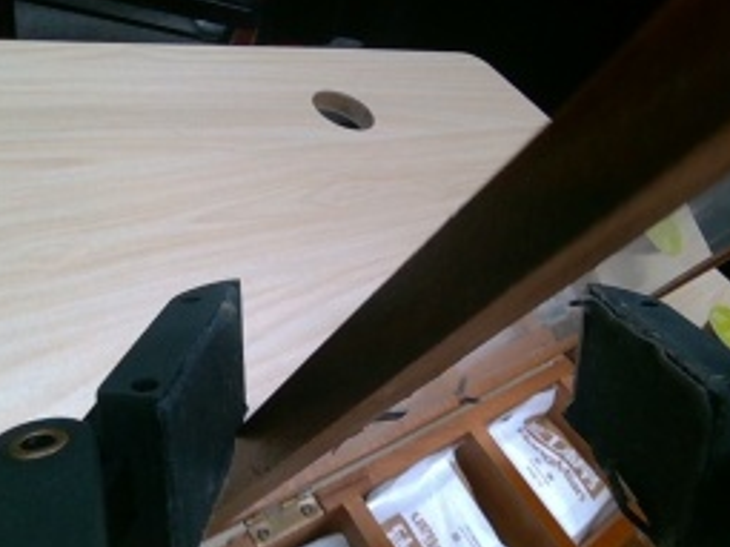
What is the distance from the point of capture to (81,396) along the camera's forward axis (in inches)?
9.39

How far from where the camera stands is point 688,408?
6.8 cm

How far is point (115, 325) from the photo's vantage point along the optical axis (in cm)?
26.7

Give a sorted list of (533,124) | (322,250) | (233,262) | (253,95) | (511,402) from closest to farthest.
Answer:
(511,402) < (233,262) < (322,250) < (253,95) < (533,124)

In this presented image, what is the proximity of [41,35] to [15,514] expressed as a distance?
162.5 cm

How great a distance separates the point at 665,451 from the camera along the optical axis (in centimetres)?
7.3

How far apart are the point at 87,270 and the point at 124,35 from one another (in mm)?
1460

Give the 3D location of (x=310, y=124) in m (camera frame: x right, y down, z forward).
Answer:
(-0.038, -0.104, 0.441)

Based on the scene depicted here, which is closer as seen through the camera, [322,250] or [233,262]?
[233,262]

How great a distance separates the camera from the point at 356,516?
19.2 cm

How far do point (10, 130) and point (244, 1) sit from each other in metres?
0.824

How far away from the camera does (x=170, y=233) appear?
31.7 cm

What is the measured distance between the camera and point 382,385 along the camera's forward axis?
70 millimetres

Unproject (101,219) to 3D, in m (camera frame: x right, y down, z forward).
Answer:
(-0.130, -0.027, 0.306)

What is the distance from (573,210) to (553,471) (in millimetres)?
225

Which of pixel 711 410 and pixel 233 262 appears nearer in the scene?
pixel 711 410

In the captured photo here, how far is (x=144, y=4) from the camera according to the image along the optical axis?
100.7 cm

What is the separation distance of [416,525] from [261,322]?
126mm

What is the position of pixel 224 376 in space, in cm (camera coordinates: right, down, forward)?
(-2.0, 1.5, 8.7)

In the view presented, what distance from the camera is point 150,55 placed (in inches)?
16.59

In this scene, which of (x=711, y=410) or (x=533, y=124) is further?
(x=533, y=124)

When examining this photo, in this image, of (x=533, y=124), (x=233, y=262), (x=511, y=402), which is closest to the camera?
(x=511, y=402)

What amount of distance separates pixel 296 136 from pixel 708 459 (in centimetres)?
38.5
